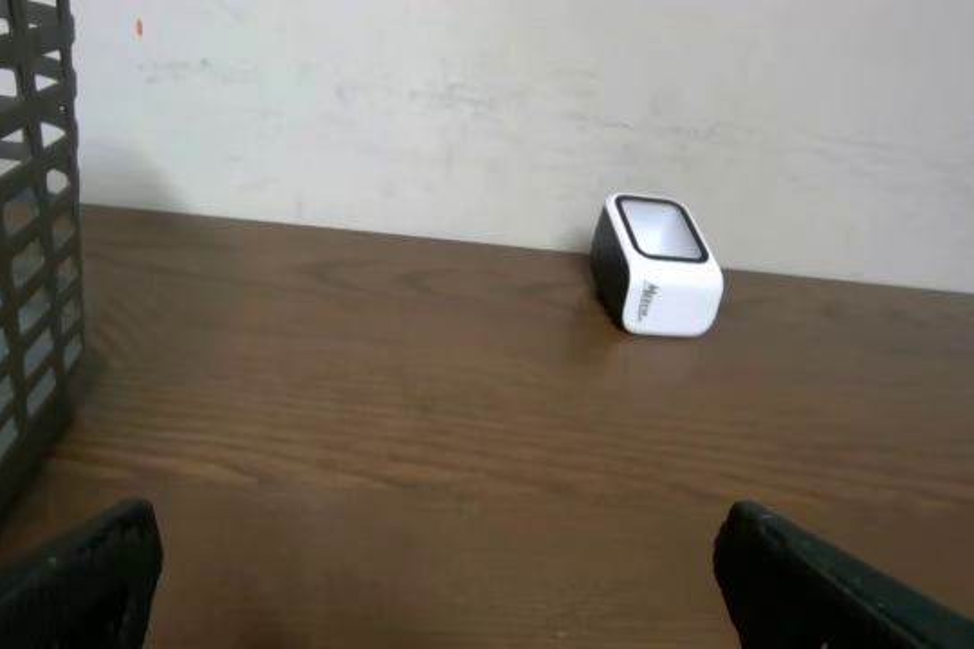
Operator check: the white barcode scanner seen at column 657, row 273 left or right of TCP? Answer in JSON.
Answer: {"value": "right"}
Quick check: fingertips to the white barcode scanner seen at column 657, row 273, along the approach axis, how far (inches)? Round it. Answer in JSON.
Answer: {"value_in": 15}
